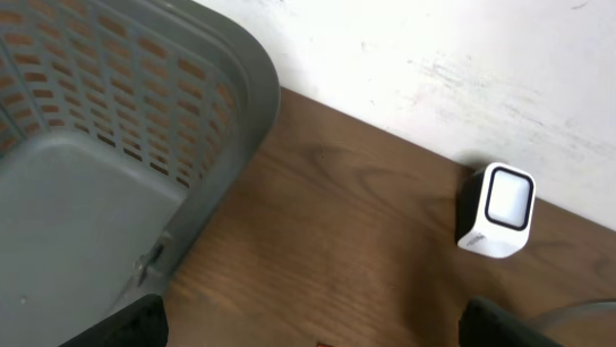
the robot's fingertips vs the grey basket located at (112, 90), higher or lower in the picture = lower
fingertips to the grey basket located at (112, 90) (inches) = 14.6
